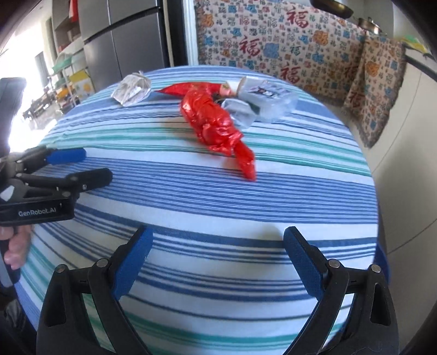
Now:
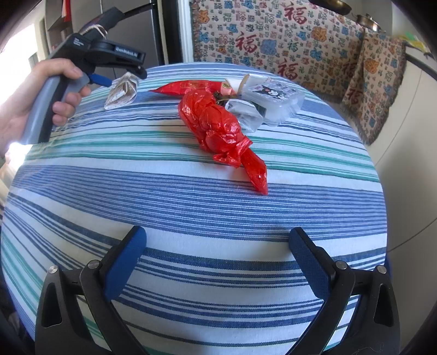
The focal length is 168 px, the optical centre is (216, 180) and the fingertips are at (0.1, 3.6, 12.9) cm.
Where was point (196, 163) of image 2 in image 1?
[193, 154]
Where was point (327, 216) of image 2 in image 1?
[314, 203]
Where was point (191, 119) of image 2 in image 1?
[190, 115]
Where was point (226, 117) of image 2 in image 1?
[220, 113]
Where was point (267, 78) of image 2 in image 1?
[264, 80]
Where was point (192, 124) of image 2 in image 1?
[191, 119]
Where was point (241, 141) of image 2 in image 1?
[233, 133]
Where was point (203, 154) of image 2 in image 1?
[200, 147]
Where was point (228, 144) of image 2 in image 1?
[222, 136]
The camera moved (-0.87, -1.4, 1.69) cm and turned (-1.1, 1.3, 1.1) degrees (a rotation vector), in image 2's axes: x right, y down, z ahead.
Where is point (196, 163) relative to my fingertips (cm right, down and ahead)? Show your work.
In image 1: (193, 154)
Lens distortion: small
Corrected for the turn = (193, 154) rotated by (1.1, -1.3, -1.1) degrees = (188, 151)
Parallax in y = 151 - 163 = -12 px
Pixels from centre = 151 - 180 = -29 px
Depth = (focal length * move down - pixels from centre * move ahead) / parallax = (168 * (-1.4) - (-29) * 1.69) / (-12) = (-235.2 - (-49.01)) / (-12) = -186.19 / (-12) = 15.5 cm
Right of the camera = (x - centre x) * depth / focal length = (196 - 216) * 15.5 / 168 = -1.8 cm
Down from the camera = (y - centre y) * depth / focal length = (163 - 180) * 15.5 / 168 = -1.6 cm
From the fingertips = (right, down, depth) - fingertips = (-1.8, -1.6, 15.5) - (0.1, 3.6, 12.9) = (-1.9, -5.2, 2.6) cm
Is that point where the fingertips would close? no
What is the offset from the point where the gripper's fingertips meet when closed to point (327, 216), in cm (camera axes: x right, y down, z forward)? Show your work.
In image 1: (314, 203)
Lens distortion: too large to triangulate
Depth by eye ≈ 11.4 cm
Right of the camera ≈ 9.1 cm
Down from the camera ≈ 3.0 cm
From the fingertips = (right, down, depth) - fingertips = (9.1, 3.0, 11.4) - (0.1, 3.6, 12.9) = (9.0, -0.6, -1.5) cm
Is that point where the fingertips would close? no
